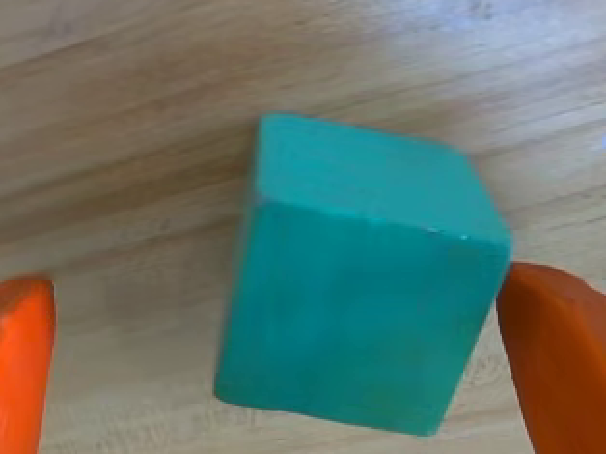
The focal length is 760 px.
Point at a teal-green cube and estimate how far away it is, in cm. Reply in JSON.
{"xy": [375, 240], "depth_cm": 11.6}
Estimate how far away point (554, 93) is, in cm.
14.4
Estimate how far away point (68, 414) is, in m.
0.189
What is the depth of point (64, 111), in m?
0.150
